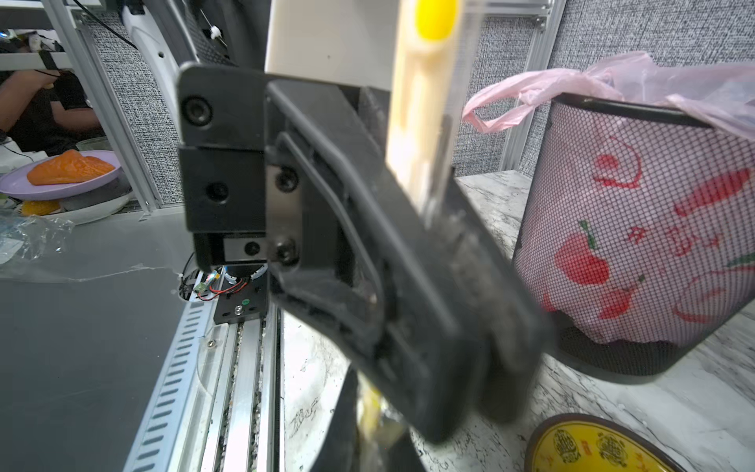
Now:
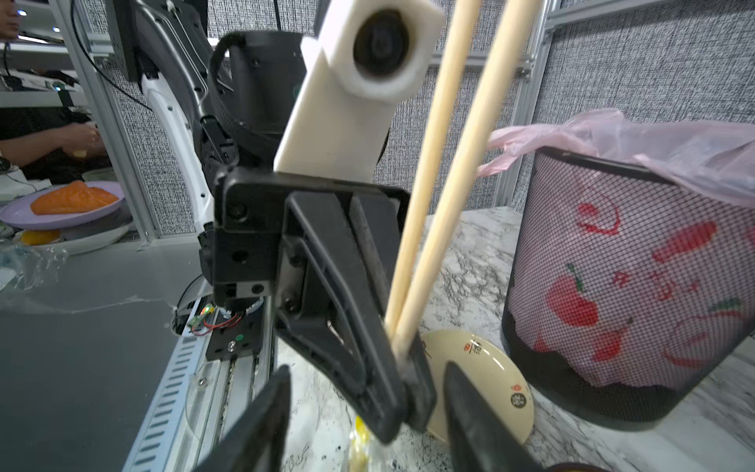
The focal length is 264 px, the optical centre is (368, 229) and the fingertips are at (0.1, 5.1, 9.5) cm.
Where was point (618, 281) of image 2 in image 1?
[634, 236]
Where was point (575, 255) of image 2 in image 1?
[590, 211]
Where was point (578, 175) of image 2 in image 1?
[599, 123]
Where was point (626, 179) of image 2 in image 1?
[654, 124]
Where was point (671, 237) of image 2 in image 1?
[698, 188]
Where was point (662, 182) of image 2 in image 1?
[695, 125]
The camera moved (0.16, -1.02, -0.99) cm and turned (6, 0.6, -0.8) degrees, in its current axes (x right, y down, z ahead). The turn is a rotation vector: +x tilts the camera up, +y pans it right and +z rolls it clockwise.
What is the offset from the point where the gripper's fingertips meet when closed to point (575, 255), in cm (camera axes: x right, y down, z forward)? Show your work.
Same point in image 1: (590, 211)
Lens distortion: small, but non-square pixels can throw off triangulation
Estimated depth ≈ 25.9 cm
Right of the camera ≈ 20.5 cm
Down from the camera ≈ 2.4 cm
Offset = (right, down, depth) − fingertips = (20.5, 2.4, 25.9) − (0.1, 5.1, 9.5) = (20.4, -2.7, 16.4) cm
Between the fingers? no
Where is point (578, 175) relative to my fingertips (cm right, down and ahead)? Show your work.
Same point in image 1: (599, 123)
Lens distortion: small, but non-square pixels can throw off triangulation
Estimated depth ≈ 23.8 cm
Right of the camera ≈ 19.0 cm
Down from the camera ≈ -4.5 cm
Offset = (right, down, depth) − fingertips = (19.0, -4.5, 23.8) − (0.1, 5.1, 9.5) = (18.9, -9.6, 14.3) cm
Between the fingers? no
